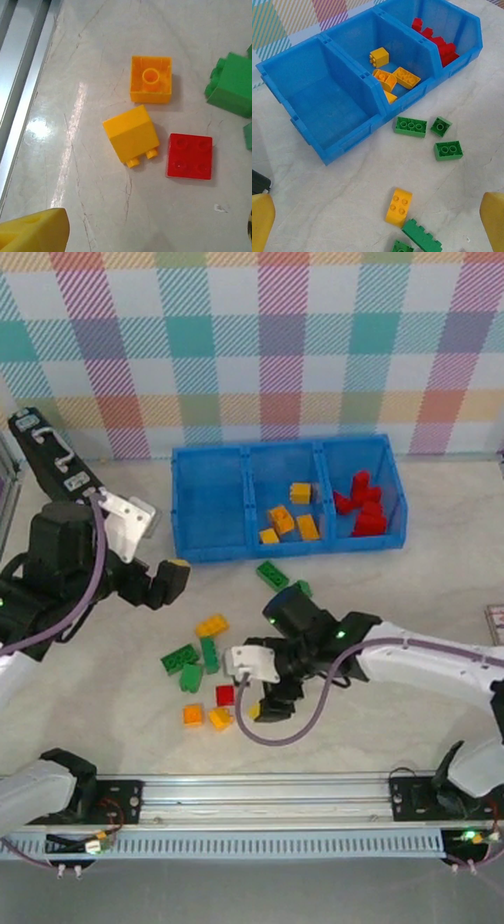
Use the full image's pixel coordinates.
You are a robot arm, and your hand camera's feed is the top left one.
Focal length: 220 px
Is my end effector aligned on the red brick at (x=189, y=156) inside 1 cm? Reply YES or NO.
NO
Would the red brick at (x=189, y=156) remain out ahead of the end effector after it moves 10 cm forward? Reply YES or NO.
NO
